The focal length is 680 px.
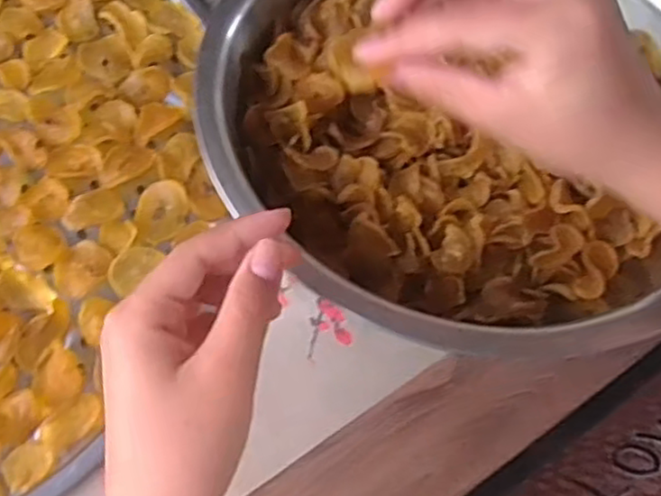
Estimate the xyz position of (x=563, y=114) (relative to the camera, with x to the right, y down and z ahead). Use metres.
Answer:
(0.086, -0.051, 0.272)

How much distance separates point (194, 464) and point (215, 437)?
12 mm

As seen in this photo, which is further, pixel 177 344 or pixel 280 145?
pixel 280 145

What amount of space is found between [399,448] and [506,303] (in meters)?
0.100

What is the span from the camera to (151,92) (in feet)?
1.540

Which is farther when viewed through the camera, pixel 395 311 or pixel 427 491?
pixel 427 491

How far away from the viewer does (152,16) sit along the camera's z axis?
500mm

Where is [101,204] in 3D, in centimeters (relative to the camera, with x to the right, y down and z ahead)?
(-14.9, -2.8, 42.9)

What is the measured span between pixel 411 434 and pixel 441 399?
28 millimetres

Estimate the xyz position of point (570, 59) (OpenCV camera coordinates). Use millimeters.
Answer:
(84, -68, 256)

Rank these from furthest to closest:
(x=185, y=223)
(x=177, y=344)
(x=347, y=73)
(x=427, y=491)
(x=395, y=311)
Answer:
(x=185, y=223) → (x=427, y=491) → (x=395, y=311) → (x=347, y=73) → (x=177, y=344)

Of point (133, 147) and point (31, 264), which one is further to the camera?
point (133, 147)

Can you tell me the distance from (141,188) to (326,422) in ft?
0.618

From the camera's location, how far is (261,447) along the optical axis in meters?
0.391

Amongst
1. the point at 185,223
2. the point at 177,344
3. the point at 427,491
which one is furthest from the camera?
the point at 185,223

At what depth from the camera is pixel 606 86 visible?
266mm

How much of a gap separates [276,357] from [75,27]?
0.290 metres

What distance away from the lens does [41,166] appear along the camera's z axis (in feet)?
1.435

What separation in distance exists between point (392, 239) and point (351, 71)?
0.135m

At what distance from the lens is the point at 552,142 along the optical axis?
282mm

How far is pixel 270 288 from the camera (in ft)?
0.858

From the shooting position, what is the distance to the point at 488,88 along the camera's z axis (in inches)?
10.84

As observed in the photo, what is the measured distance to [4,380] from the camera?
38.1 centimetres
